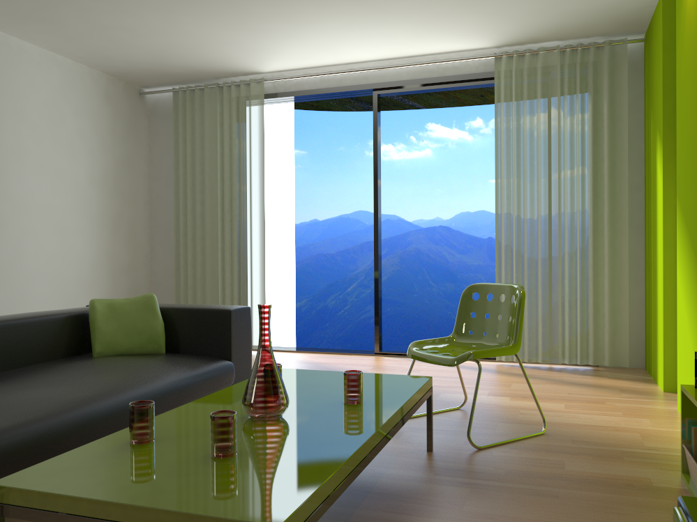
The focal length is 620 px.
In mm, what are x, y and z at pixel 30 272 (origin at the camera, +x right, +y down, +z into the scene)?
(-2543, 89, 4950)

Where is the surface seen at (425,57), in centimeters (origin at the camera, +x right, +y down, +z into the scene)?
(67, -177, 537)

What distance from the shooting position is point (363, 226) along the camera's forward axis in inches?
467

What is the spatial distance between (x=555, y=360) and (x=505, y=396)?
122cm

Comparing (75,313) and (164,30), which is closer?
(75,313)

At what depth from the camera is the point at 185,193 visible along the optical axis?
6.13 m

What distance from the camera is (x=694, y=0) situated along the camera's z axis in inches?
122

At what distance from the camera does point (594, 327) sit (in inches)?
193

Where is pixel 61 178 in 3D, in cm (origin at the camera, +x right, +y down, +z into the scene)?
(-244, -71, 526)

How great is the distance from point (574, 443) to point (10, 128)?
4.53m

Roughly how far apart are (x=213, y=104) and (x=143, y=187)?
1133 mm

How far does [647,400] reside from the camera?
386cm

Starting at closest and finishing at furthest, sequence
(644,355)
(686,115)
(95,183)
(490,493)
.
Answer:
(490,493), (686,115), (644,355), (95,183)

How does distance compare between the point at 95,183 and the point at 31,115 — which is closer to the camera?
the point at 31,115

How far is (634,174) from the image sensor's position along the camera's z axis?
4.93m

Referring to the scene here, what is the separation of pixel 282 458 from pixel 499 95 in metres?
4.20

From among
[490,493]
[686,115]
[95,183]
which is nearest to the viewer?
[490,493]

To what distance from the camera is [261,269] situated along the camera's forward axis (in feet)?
19.2

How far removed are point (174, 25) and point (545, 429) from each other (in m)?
3.76

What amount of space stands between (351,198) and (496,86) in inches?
268

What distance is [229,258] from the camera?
19.6 feet

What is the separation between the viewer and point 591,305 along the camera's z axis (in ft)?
16.2
